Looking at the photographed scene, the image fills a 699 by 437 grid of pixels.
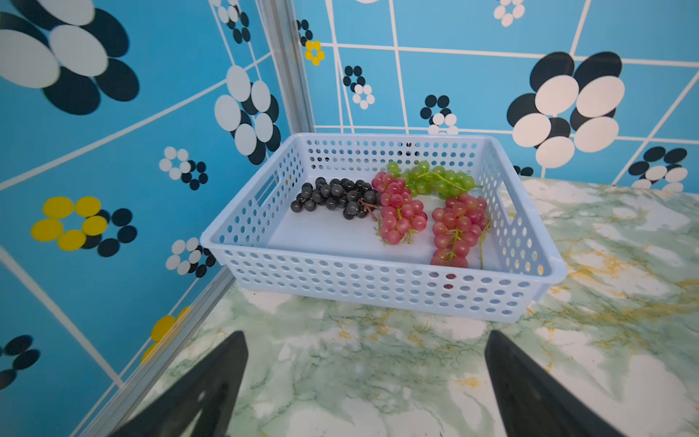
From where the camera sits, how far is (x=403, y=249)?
32.9cm

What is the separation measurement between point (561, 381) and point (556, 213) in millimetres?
234

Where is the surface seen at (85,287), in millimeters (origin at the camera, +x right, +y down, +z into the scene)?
(-252, 70, 223)

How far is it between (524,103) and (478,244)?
248 mm

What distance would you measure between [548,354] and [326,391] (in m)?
0.207

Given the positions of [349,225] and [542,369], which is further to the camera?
[349,225]

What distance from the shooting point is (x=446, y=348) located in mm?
238

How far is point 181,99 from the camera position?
288 mm

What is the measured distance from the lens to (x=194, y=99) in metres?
0.303

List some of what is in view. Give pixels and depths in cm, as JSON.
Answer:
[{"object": "grapes", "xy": [401, 212], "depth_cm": 33.6}, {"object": "bench", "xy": [339, 362], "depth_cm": 23.5}, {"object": "basket", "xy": [378, 291], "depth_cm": 24.8}]

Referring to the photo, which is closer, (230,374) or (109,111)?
(230,374)

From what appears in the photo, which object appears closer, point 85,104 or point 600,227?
point 85,104

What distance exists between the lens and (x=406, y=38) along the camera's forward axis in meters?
0.394

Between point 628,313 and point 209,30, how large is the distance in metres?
0.566

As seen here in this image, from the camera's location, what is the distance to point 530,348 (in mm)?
233

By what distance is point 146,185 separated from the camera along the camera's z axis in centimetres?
26.2

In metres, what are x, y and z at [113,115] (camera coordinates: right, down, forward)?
(-0.235, -0.079, 0.230)

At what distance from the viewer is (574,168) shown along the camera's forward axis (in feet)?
1.429
